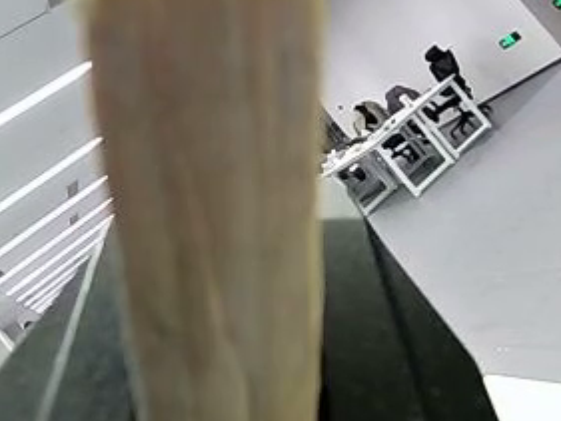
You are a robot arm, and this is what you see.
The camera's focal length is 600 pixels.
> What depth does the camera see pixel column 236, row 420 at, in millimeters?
Roughly 61 mm from the viewpoint.
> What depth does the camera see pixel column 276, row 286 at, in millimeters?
Roughly 56 mm from the viewpoint.
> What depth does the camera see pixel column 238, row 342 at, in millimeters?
Roughly 58 mm from the viewpoint.
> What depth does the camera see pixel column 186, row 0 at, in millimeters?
Roughly 44 mm from the viewpoint.
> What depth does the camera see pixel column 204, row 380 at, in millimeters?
Roughly 59 mm from the viewpoint.
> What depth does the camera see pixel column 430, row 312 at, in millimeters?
Roughly 74 mm from the viewpoint.
